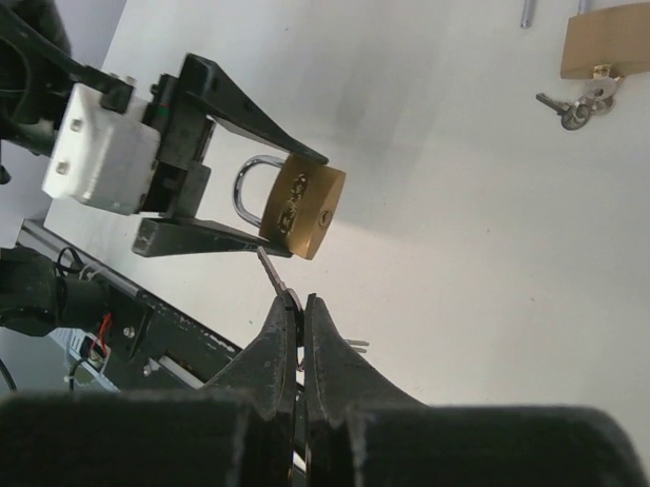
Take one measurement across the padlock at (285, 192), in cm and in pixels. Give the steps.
True span ~ 6.4 cm
Opposite edges: (269, 240), (299, 156)
Span in the image = sqrt((299 - 269)**2 + (240 - 156)**2) = 89 px
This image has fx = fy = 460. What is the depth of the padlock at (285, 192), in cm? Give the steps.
Distance from the camera = focal length * true span / span in the image = 460 * 6.4 / 89 = 33.1 cm
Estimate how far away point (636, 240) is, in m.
0.293
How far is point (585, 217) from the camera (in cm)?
31.2
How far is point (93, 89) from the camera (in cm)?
19.2
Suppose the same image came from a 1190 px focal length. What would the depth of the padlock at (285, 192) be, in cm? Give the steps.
Distance from the camera = focal length * true span / span in the image = 1190 * 6.4 / 89 = 85.6 cm
